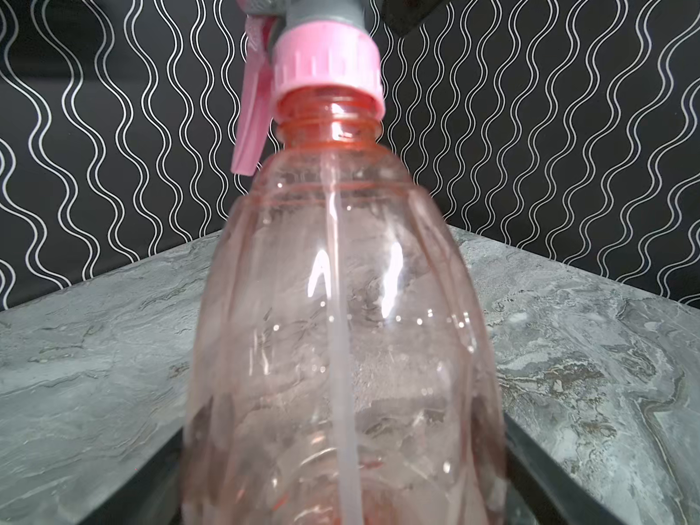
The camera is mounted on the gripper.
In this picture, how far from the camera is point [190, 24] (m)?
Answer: 0.396 m
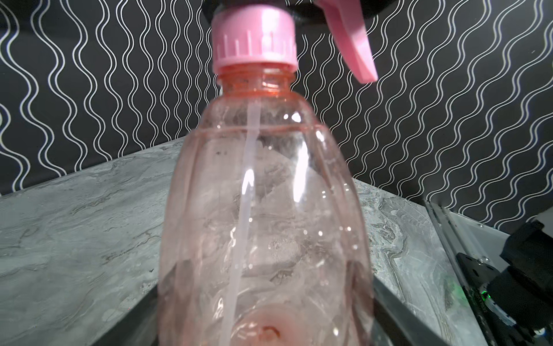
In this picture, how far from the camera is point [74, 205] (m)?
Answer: 0.299 m
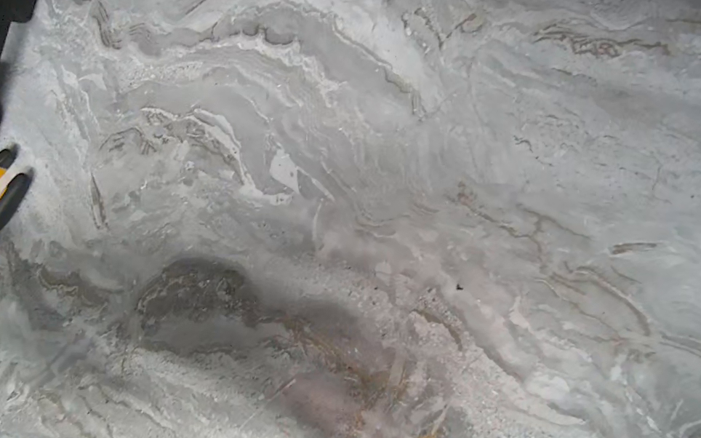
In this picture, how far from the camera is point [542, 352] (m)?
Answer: 0.331 m
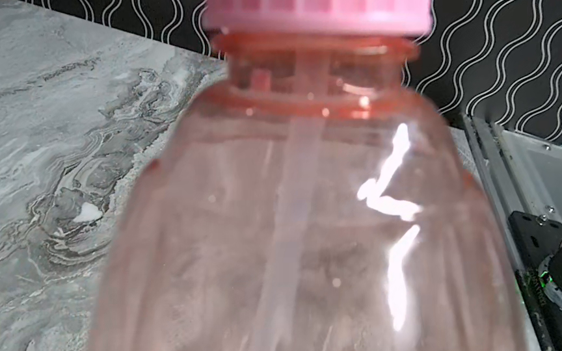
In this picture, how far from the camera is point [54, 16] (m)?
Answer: 0.557 m
